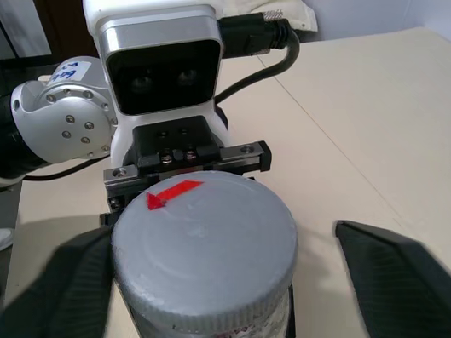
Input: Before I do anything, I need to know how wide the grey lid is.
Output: 45 millimetres
